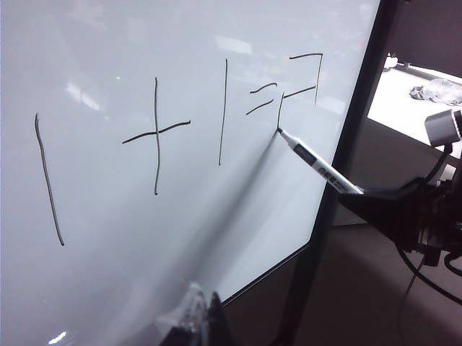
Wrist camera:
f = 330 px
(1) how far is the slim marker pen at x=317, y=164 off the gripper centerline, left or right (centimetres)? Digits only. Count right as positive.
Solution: 10.0
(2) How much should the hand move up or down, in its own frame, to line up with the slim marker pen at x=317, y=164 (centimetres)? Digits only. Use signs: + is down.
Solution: 9.4
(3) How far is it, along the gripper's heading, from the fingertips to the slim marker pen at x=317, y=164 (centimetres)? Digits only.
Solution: 27.1
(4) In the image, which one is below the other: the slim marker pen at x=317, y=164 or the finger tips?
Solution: the finger tips
